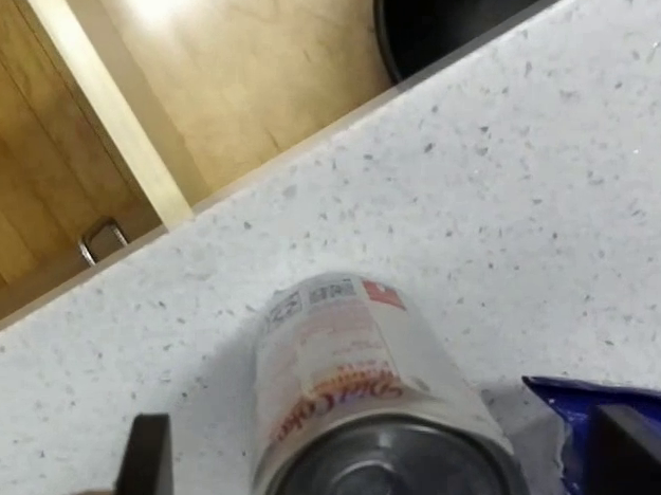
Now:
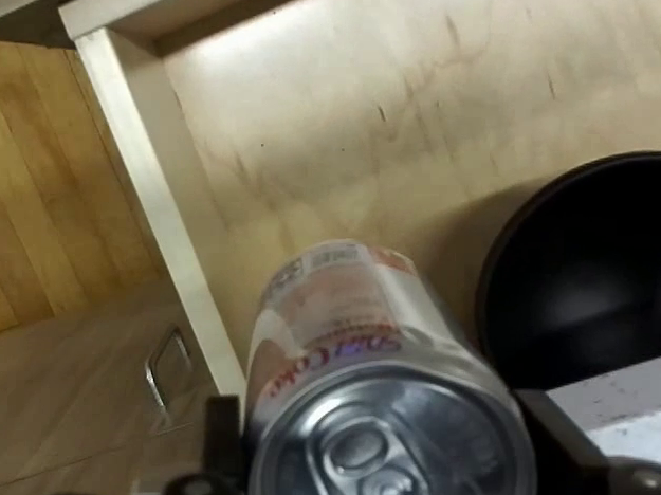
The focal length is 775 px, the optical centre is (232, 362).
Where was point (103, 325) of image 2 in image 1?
[53, 271]
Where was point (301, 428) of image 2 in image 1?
moved
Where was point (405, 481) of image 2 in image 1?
moved
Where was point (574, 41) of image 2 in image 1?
out of view
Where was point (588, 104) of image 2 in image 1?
out of view
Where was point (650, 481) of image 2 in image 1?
on the gripper
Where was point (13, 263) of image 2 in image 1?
out of view
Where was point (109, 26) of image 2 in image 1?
out of view
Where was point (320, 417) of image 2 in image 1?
moved
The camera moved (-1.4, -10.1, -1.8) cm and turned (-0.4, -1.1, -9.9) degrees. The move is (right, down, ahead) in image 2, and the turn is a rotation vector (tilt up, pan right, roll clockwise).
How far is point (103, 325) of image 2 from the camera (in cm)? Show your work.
Same point in image 1: (53, 271)
Lens distortion: small
Corrected for the turn = (53, 271) rotated by (0.4, 1.1, 9.9) degrees = (87, 238)
Shift in y = 238 - 325 = -87 px
Pixels from centre = 238 - 362 = -124 px
Depth = (focal length * move down - pixels from centre * move ahead) / shift = (775 * (-10.1) - (-124) * (-1.8)) / (-87) = (-7827.5 - 223.2) / (-87) = -8050.7 / (-87) = 92.5 cm
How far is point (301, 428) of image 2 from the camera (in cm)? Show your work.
Same point in image 1: it moved, so can't triangulate
Depth by eye ~ 14.9 cm
